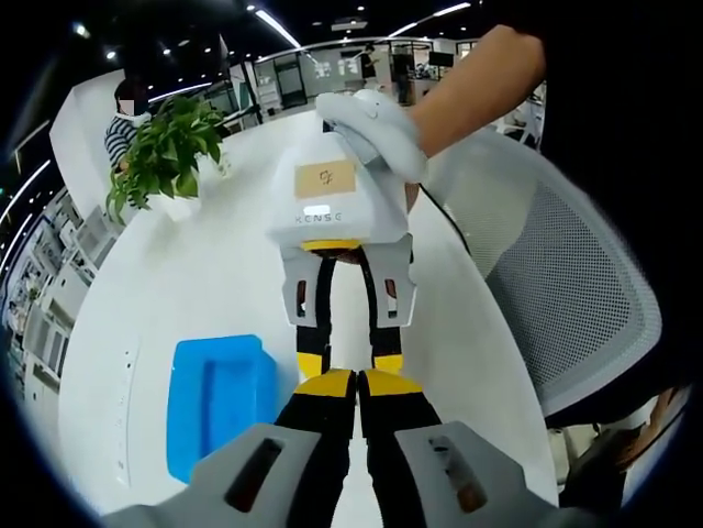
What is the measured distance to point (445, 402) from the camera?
0.185 m

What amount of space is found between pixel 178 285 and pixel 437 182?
0.538 meters

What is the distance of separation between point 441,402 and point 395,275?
142mm

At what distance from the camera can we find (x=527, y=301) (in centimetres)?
23.0

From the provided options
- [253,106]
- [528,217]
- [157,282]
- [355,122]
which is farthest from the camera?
[253,106]

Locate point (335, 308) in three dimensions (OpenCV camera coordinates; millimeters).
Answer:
(-25, 53, 279)

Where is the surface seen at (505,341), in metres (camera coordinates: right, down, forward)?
(0.169, 0.087, 0.213)

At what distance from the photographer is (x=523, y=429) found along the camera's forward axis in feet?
0.462

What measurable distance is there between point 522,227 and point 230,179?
0.790m

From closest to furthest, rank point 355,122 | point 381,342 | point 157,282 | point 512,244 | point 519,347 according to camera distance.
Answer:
point 355,122 → point 381,342 → point 519,347 → point 512,244 → point 157,282

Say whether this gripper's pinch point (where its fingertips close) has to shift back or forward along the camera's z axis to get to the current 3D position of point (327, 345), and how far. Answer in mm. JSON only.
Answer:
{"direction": "forward", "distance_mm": 50}

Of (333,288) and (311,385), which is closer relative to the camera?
(311,385)

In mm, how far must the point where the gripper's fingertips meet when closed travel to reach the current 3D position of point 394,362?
50

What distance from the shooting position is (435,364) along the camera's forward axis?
0.214m

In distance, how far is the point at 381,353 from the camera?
0.515ft

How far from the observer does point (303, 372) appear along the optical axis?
16.4cm

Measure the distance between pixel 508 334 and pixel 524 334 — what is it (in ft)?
0.110

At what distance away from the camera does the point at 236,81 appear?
119.7 cm

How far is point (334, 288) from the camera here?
11.76 inches

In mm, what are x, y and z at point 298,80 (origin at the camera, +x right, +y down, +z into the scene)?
(-1399, -4430, 4172)

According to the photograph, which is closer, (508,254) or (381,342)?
(381,342)

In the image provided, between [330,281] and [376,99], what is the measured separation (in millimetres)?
123

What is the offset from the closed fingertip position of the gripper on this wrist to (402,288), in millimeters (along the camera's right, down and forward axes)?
(28, -42, 38)

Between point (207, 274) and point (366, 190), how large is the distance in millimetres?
382

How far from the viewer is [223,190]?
0.595 meters

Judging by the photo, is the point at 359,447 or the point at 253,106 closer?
the point at 359,447

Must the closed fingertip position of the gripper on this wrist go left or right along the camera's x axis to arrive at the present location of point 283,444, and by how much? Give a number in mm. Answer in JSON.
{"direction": "left", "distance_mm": 24}
